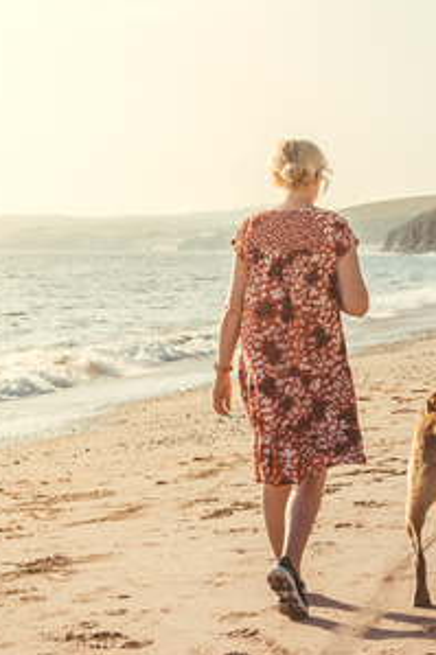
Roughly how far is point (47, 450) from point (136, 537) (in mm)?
4775

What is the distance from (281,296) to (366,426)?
593cm

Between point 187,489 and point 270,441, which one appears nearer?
point 270,441

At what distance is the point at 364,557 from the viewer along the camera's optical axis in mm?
6599

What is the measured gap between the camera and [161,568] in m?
6.60

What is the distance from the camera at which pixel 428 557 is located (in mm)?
6548

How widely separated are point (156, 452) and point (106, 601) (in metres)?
5.11

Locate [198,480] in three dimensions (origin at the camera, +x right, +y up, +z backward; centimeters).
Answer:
(-15, -122, -937)

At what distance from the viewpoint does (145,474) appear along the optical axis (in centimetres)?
987

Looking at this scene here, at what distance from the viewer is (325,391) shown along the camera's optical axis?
568cm

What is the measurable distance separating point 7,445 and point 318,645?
26.5 feet

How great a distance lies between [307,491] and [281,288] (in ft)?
3.24

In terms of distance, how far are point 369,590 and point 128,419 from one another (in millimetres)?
8336

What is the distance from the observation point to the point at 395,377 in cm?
1569

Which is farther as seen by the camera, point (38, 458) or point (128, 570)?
point (38, 458)

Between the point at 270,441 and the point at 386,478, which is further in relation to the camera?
the point at 386,478

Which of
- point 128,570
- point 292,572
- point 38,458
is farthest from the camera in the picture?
point 38,458

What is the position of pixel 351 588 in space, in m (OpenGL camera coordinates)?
(0.69, -1.33, -6.01)

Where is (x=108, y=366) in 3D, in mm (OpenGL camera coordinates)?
(-1896, -690, -20643)

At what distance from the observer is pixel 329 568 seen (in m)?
6.42

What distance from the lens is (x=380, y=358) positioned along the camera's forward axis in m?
19.1

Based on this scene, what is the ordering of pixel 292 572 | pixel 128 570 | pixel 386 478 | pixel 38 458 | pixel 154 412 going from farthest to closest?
pixel 154 412
pixel 38 458
pixel 386 478
pixel 128 570
pixel 292 572

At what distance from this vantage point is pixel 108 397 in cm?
1692
